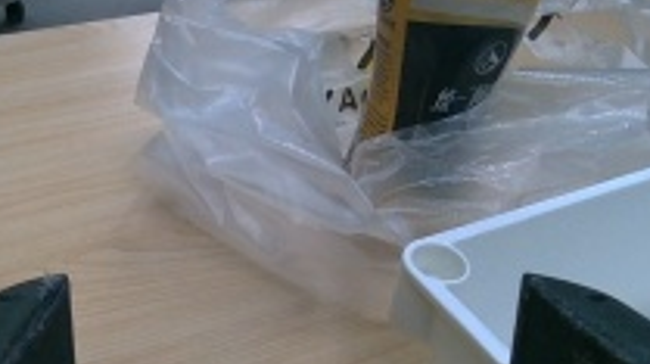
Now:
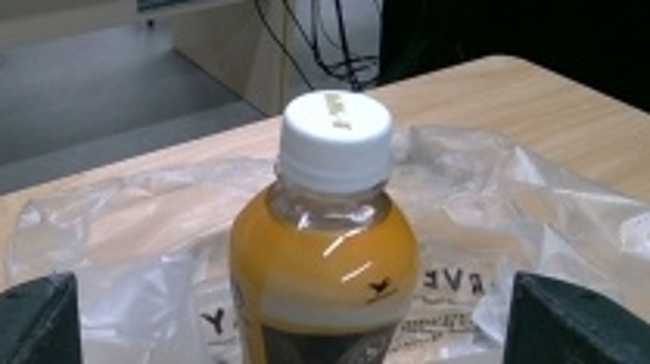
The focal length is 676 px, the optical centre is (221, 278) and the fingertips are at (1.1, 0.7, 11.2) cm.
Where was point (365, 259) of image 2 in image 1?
out of view
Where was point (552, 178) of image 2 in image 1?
[636, 1]
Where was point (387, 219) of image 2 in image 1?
out of view
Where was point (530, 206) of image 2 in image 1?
[609, 33]
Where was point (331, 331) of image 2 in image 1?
[469, 21]
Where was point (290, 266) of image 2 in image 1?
out of view
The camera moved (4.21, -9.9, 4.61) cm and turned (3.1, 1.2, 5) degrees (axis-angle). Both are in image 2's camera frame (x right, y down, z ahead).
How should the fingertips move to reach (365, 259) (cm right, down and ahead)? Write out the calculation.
In image 1: out of view, so can't triangulate
Estimated depth ≈ 18.8 cm
Right of the camera = (x − centre x) × depth / focal length = (365 − 221) × 18.8 / 676 = 4.0 cm
Down from the camera = (y − centre y) × depth / focal length = (259 − 278) × 18.8 / 676 = -0.5 cm
From the fingertips = (right, down, depth) − fingertips = (4.0, -0.5, 18.8) − (1.1, 0.7, 11.2) = (2.9, -1.2, 7.6) cm
Would the fingertips close on that exact spot? no
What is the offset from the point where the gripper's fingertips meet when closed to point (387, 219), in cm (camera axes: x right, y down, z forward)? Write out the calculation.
In image 1: out of view, so can't triangulate
Estimated depth ≈ 19.2 cm
Right of the camera = (x − centre x) × depth / focal length = (387 − 221) × 19.2 / 676 = 4.7 cm
Down from the camera = (y − centre y) × depth / focal length = (219 − 278) × 19.2 / 676 = -1.7 cm
From the fingertips = (right, down, depth) − fingertips = (4.7, -1.7, 19.2) − (1.1, 0.7, 11.2) = (3.6, -2.4, 8.0) cm
Would the fingertips close on that exact spot? no
